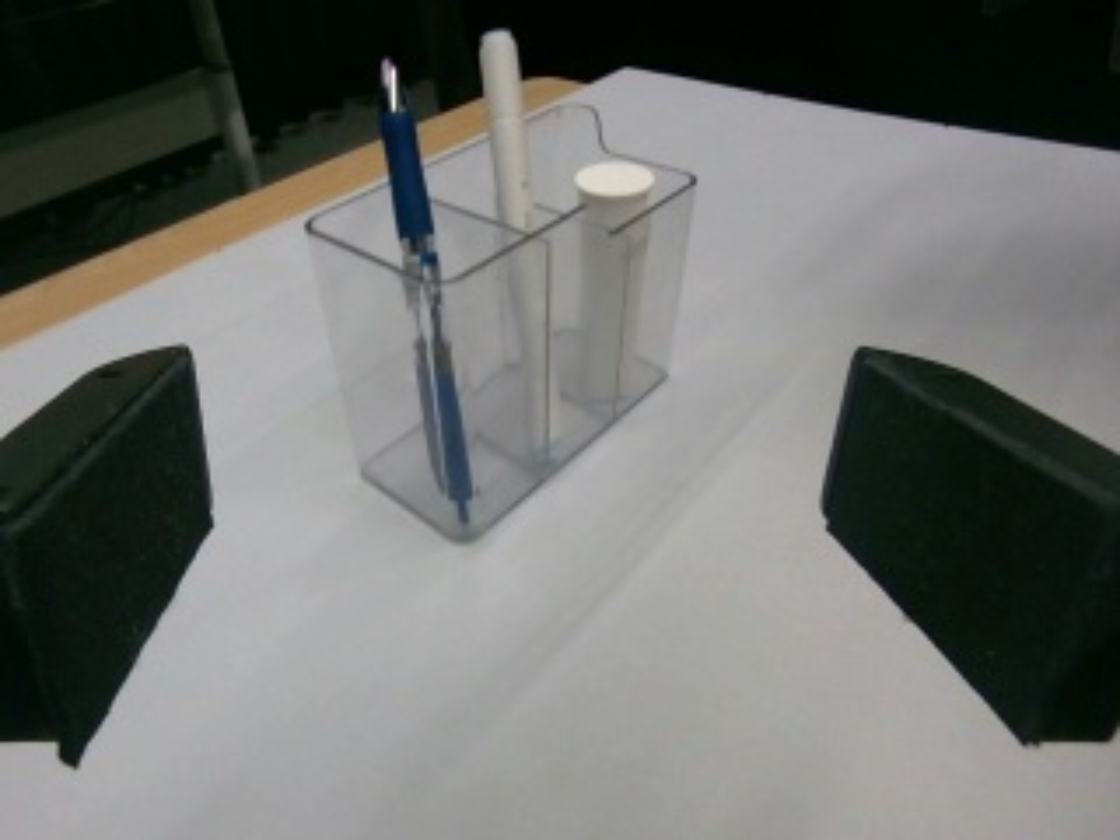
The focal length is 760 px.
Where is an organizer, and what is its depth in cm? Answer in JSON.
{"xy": [558, 309], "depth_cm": 23.5}
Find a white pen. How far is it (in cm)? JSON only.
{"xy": [502, 50], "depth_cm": 25.3}
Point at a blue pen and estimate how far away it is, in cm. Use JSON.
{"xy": [397, 124], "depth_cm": 23.3}
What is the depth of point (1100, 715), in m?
0.069
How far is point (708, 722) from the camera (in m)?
0.205
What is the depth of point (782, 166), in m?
0.471
